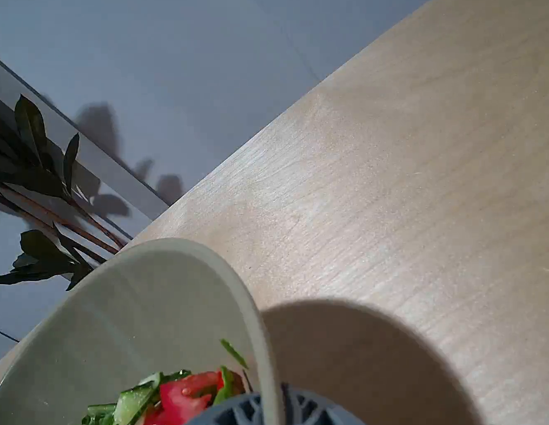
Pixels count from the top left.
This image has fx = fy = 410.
Checking: how far is the spot at pixel 376,381 from my camera right now?
Answer: It's 17.0 centimetres away.
Give the depth of the spot at pixel 547,22 relative to the camera.
Answer: Approximately 24.9 centimetres.
What distance separates the spot at pixel 476,352 from the camera?
Answer: About 15.1 centimetres.
Give me the range from the camera to the spot at pixel 142,43.
Answer: It's 137.8 centimetres away.
Range to the spot at pixel 487,30?
Answer: Depth: 28.5 centimetres.
Camera-to-spot at pixel 11,68 range?
Answer: Maybe 135.9 centimetres.
Checking: how far is the spot at pixel 172,114 from my camera right now?
Answer: Close to 152.7 centimetres.
